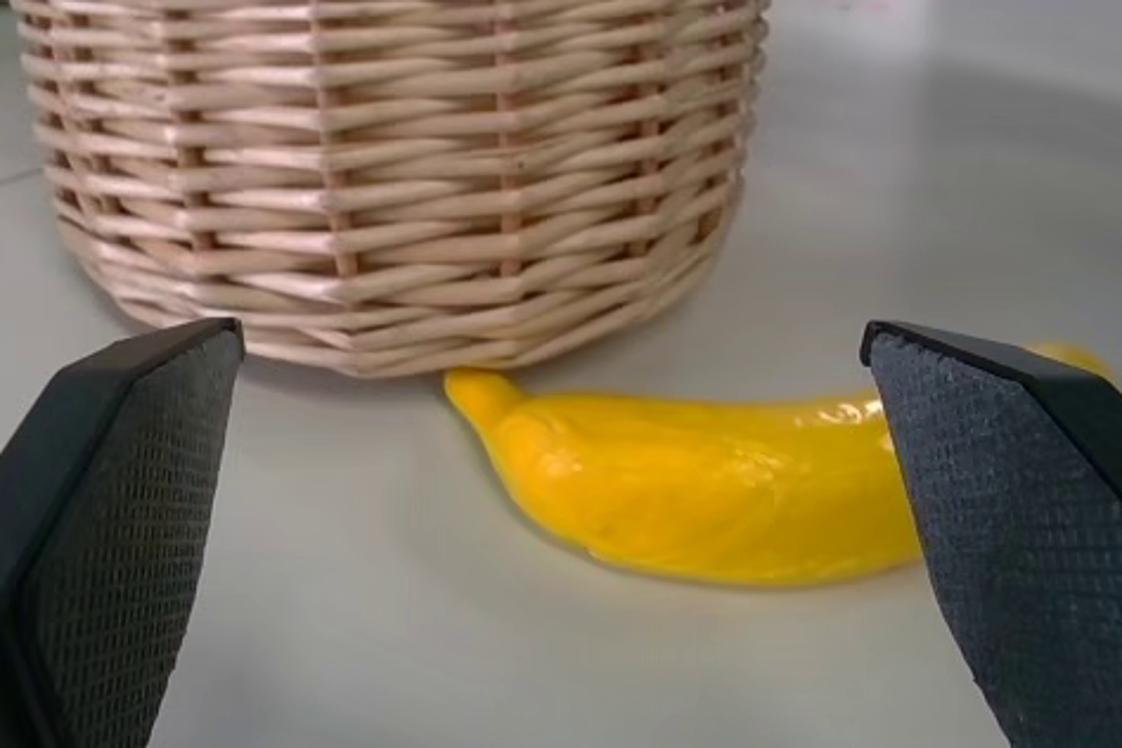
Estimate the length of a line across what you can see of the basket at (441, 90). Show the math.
Actual size ≈ 17.9 cm
Opposite edges: (16, 10), (746, 148)
Size in the image = √((746 - 16)² + (148 - 10)²) = 743 px
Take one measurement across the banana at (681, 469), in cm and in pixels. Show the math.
Actual size ≈ 3.3 cm
Opposite edges: (676, 578), (685, 400)
Size in the image = √((685 - 676)² + (578 - 400)²) = 178 px
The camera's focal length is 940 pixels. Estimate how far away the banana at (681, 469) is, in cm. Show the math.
Depth = focal length · actual size / size in the image = 940 · 3.3 / 178 = 17.4 cm
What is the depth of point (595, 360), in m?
0.234
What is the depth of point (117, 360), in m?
0.081
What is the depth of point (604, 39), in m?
0.188
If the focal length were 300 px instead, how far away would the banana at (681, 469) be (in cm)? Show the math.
Depth = focal length · actual size / size in the image = 300 · 3.3 / 178 = 5.6 cm
